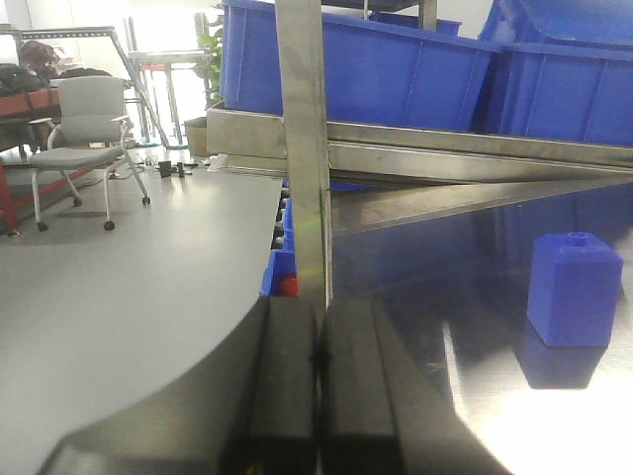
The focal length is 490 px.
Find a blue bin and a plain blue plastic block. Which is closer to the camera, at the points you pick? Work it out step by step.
Blue bin: pixel (559, 93), depth ≈ 79.2 cm
Plain blue plastic block: pixel (577, 269), depth ≈ 33.0 cm
Depths: 33.0 < 79.2
Answer: plain blue plastic block
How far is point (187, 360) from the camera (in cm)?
154.7
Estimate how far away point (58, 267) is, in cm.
231.7
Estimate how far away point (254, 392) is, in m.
0.080
